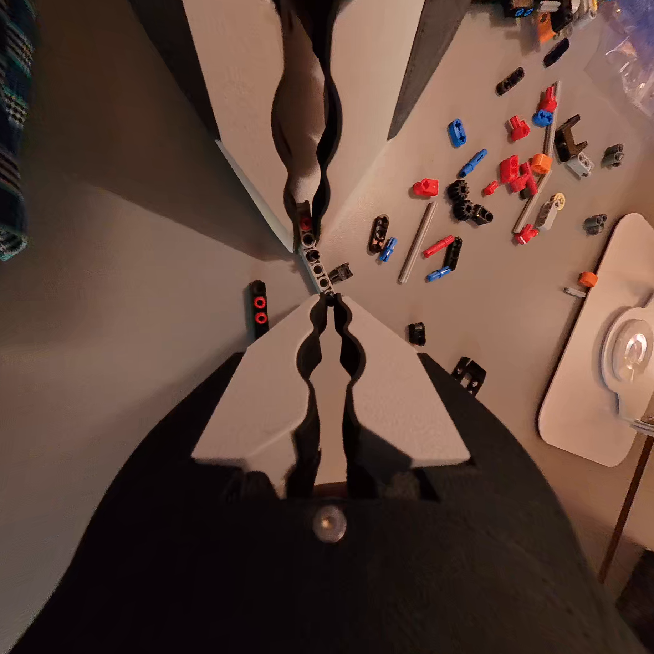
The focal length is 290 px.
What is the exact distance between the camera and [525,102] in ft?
0.66

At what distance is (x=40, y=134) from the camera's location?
0.12 m

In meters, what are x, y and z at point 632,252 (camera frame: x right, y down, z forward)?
(0.285, -0.069, 0.262)

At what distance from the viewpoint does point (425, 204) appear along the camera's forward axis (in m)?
0.18

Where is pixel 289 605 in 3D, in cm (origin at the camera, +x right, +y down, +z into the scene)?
(-0.5, 4.0, 4.1)

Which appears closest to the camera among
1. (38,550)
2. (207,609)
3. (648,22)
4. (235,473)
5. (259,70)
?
(207,609)

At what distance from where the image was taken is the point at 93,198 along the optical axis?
12.8cm

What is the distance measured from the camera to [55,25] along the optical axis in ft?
0.38

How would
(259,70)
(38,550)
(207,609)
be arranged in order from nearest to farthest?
(207,609)
(259,70)
(38,550)

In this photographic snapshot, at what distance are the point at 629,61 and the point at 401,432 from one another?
13.61 inches

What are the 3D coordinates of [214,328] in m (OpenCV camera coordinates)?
(-0.059, 0.001, 0.152)

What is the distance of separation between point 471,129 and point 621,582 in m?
0.55

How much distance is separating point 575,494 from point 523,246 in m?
0.27

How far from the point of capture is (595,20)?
211 mm

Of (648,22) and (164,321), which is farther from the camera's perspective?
(648,22)

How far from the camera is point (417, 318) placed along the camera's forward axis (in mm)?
196

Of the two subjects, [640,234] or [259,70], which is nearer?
[259,70]

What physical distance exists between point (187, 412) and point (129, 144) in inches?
5.02

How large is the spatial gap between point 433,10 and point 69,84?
0.465 ft

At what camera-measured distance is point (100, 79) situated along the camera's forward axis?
0.12 meters

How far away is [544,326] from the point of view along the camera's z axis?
0.24 meters

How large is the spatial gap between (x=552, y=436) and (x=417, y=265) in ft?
0.71

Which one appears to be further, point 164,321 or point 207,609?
point 164,321
